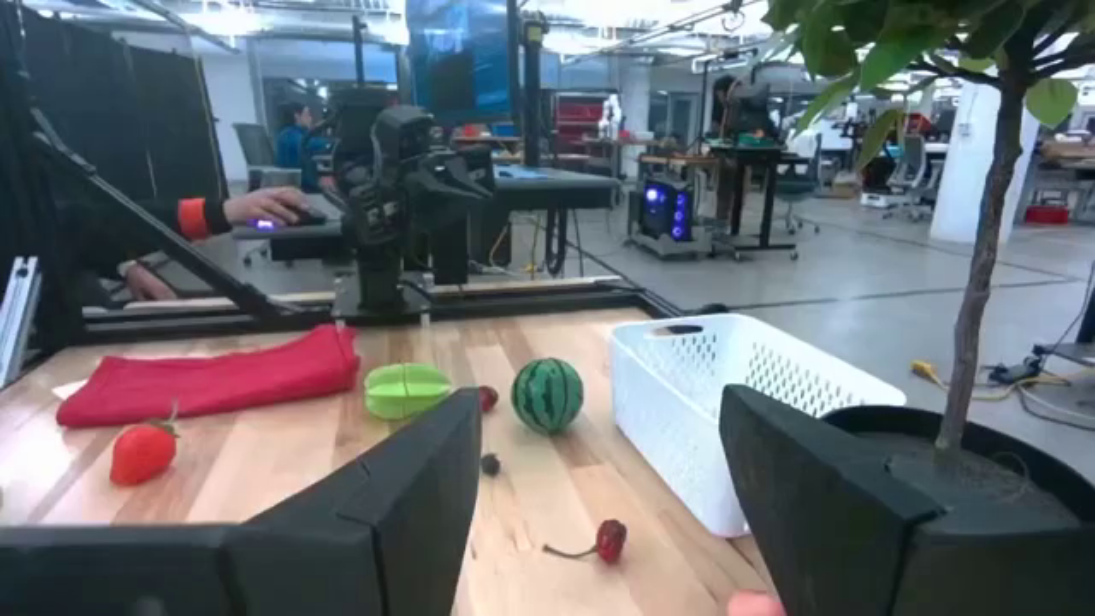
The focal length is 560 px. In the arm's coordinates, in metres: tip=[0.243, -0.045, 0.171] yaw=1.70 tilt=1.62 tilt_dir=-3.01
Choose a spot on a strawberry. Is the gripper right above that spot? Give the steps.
Strawberry: pixel (142, 456)
Spot straight below the gripper: below the image
Error right in the image ≈ -0.293 m
Error up in the image ≈ 0.250 m
Image right, in the arm's axes = (cos(yaw), sin(yaw)) = (cos(1.70), sin(1.70)) = (-0.129, 0.992)
Image up, in the arm's axes = (-sin(yaw), cos(yaw)) = (-0.992, -0.129)
Move = error right × image right + error up × image up = -0.293 × (-0.129, 0.992) + 0.250 × (-0.992, -0.129) = (-0.210, -0.323) m
New position = tip + move = (0.243, -0.045) + (-0.210, -0.323) = (0.033, -0.368) m
Distance to move = √((-0.210)² + (-0.323)²) = 0.385 m
Lined up (within 0.02 m)? 0.385 ≥ 0.02, so no
